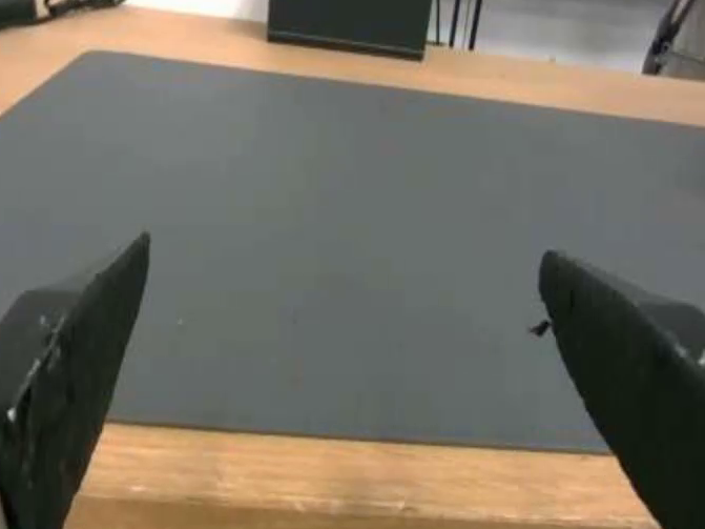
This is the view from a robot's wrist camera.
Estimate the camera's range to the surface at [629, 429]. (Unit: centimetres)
10.2 cm.
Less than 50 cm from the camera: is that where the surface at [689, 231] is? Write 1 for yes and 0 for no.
1
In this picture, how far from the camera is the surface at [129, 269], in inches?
4.4 in.
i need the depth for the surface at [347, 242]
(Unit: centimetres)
27.9 cm.
